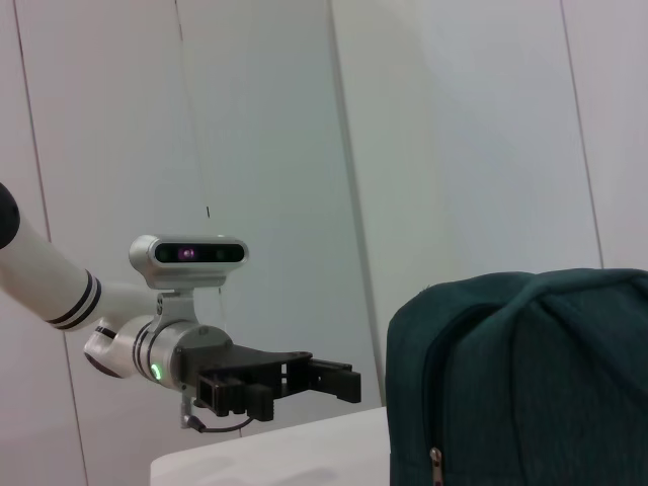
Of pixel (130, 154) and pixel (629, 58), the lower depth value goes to pixel (629, 58).
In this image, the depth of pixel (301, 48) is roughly 1.5 metres.
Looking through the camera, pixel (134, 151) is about 1.4 metres away.
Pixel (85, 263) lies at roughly 1.4 metres from the camera.
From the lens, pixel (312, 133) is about 1.5 metres away.
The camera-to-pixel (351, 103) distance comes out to 1.4 metres.
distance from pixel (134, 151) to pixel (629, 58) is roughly 1.1 metres
